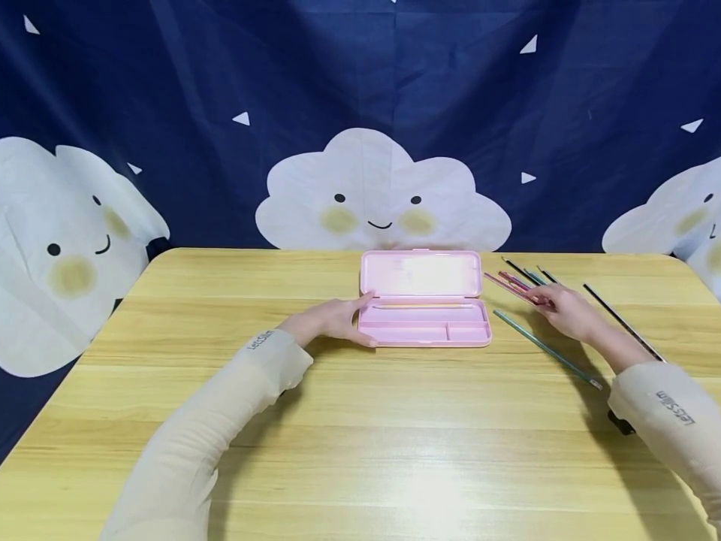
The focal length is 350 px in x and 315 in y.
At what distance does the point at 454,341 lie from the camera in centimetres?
51.5

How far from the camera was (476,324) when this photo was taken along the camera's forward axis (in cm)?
53.6

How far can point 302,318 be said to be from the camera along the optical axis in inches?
17.76

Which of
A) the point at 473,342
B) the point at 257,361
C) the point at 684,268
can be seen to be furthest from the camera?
the point at 684,268

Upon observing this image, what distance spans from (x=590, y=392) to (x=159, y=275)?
0.717 meters

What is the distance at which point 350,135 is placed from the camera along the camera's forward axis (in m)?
0.506

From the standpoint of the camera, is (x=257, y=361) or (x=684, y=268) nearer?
(x=257, y=361)

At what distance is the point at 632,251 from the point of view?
2.062 feet

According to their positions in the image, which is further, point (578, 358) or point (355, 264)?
point (355, 264)

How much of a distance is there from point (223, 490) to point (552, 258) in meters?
0.632

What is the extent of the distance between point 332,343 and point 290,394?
0.101m

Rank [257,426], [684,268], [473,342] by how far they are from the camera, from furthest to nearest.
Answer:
1. [684,268]
2. [473,342]
3. [257,426]

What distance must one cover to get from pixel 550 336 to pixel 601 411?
0.125 m

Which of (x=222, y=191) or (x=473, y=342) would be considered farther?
(x=222, y=191)

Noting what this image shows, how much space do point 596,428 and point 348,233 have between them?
494 millimetres

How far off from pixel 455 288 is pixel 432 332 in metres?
0.095

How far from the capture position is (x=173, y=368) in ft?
1.745

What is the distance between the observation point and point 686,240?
61.4cm

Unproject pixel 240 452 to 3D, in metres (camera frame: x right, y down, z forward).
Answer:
(-0.143, 0.241, 0.436)

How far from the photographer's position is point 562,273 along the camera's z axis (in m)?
0.602

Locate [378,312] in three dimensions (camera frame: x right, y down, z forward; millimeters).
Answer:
(30, 75, 567)

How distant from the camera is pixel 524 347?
50.1 cm

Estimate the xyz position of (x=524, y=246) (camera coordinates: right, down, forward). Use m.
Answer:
(0.310, -0.051, 0.642)
